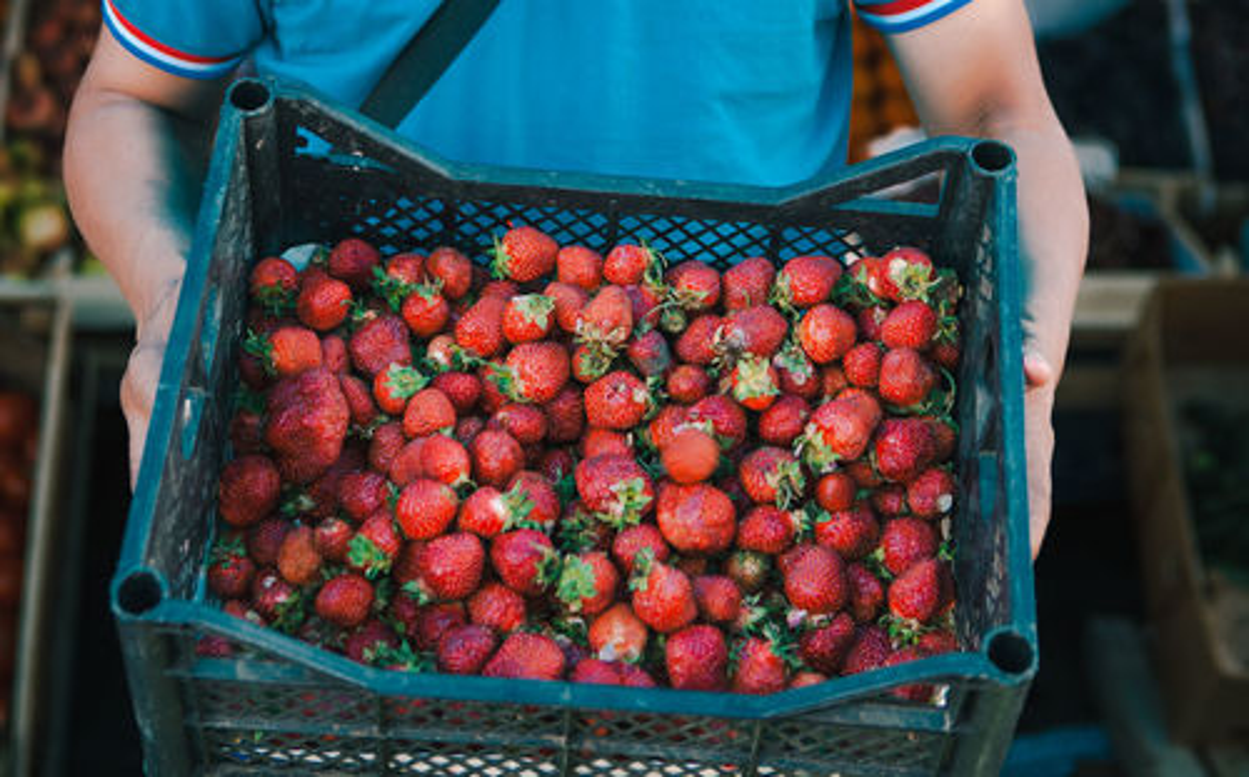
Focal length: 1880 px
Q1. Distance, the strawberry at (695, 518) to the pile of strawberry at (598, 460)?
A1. 0.057 metres

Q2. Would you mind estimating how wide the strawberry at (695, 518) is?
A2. 0.035 metres

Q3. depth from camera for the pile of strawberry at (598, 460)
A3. 0.911 metres

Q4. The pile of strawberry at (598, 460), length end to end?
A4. 0.351 metres

